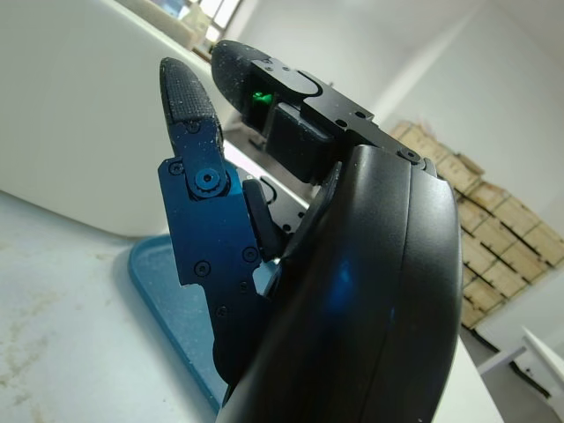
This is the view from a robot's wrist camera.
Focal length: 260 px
pixel (x=119, y=223) distance from viewpoint (millimetres): 250
pixel (x=12, y=193) camera range (millimetres): 216
pixel (x=119, y=223) → pixel (x=12, y=193) length (millimetres): 84
sensor-to-pixel (x=555, y=62) distance (millimetres): 2384
front-most of pixel (x=331, y=73), pixel (x=102, y=293): pixel (x=102, y=293)
distance camera to pixel (x=15, y=122) (millimetres): 190
